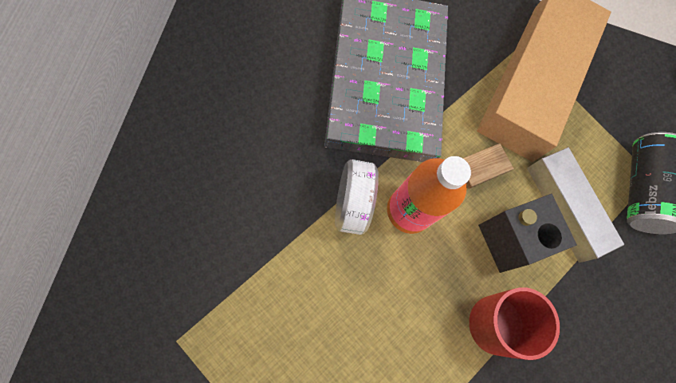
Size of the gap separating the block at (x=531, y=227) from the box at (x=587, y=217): 0.036 metres
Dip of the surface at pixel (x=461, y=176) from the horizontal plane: 0 degrees
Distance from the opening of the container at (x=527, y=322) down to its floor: 0.070 metres
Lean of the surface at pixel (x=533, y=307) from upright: 2 degrees
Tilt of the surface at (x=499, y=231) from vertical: 0 degrees
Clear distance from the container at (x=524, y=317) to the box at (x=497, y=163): 0.137 metres
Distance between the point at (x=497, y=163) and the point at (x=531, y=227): 0.118 metres
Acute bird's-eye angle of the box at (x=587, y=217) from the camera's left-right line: 65 degrees
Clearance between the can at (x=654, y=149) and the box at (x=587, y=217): 0.037 metres
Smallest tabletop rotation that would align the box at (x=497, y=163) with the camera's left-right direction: 24 degrees
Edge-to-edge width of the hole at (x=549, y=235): 0.030 metres
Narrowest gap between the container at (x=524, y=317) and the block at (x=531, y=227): 0.026 metres
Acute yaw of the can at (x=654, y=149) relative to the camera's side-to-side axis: 75 degrees
